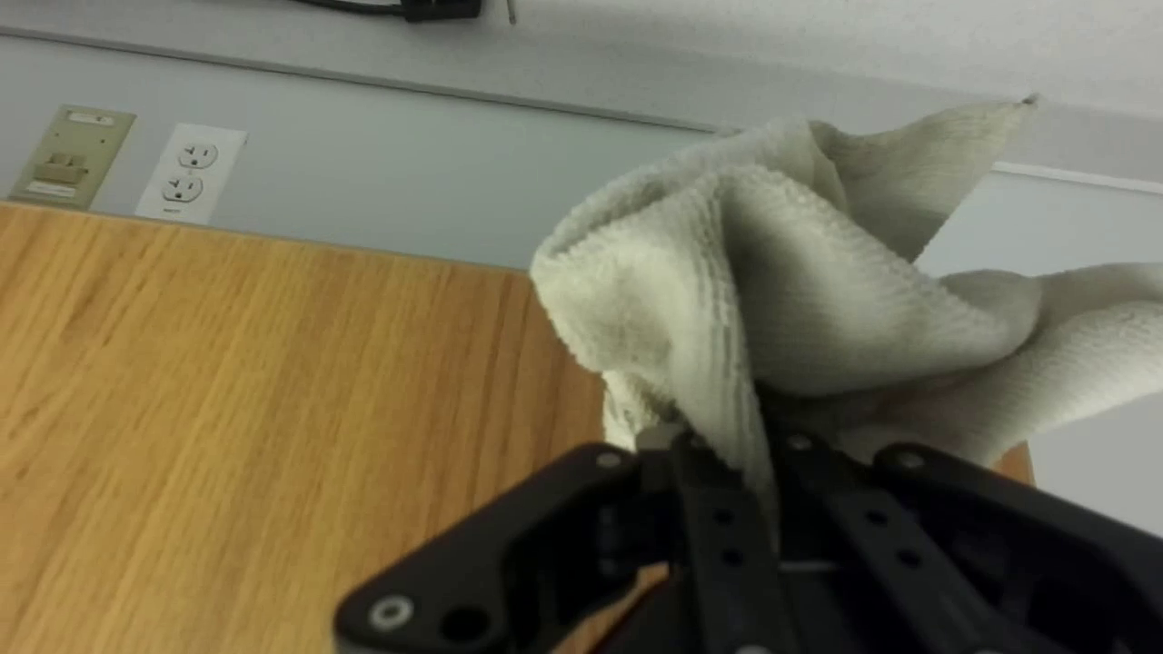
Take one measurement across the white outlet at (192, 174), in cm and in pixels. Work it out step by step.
Physical span: about 7.1 cm
Edge pixels: (159, 159), (223, 188)
Apparent span = sqrt((223 - 159)^2 + (188 - 159)^2) = 70 px
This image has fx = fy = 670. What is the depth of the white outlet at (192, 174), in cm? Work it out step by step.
Depth = focal length * physical span / apparent span = 670 * 7.1 / 70 = 68.0 cm
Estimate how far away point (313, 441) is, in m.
0.17
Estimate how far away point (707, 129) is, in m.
0.71
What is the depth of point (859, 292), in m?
0.13
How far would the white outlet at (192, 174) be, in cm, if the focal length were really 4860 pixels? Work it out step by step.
Depth = focal length * physical span / apparent span = 4860 * 7.1 / 70 = 492.9 cm
